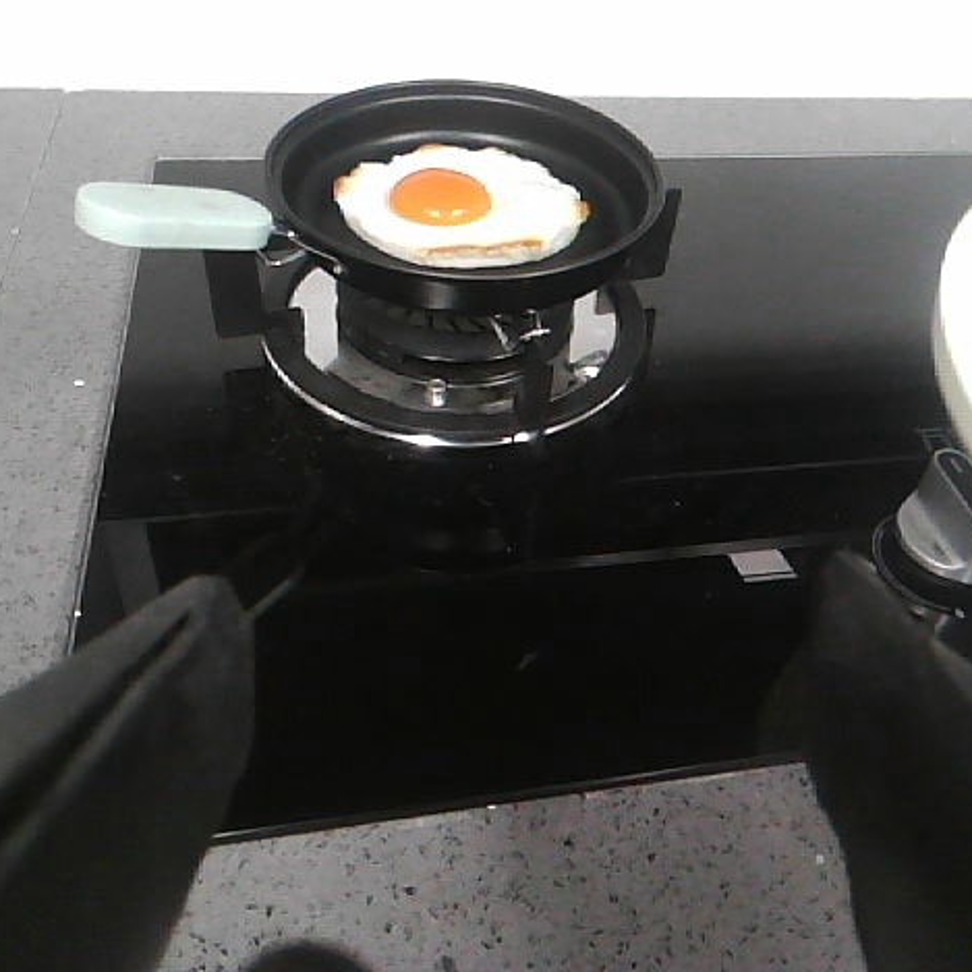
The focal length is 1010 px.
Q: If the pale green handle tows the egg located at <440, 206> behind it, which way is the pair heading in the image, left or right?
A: Left.
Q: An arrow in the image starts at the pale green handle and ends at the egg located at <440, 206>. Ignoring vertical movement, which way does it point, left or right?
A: Right.
